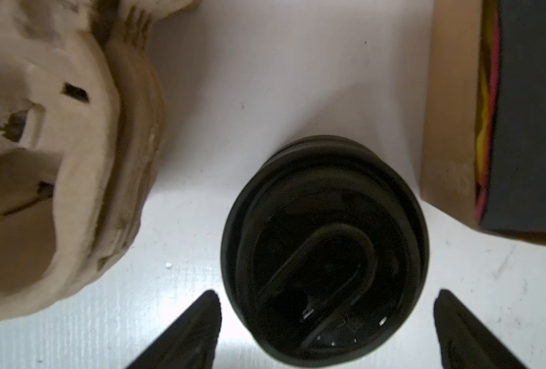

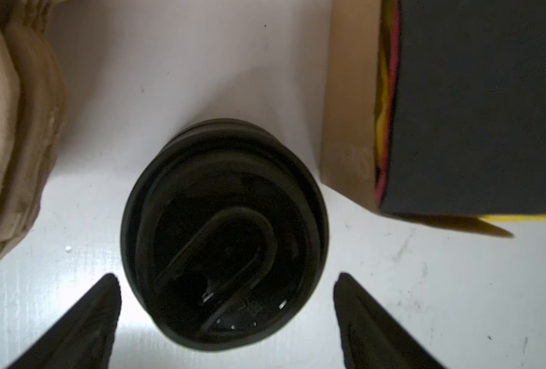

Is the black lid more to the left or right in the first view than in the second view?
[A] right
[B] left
A
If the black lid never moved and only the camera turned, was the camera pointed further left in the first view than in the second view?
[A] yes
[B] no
A
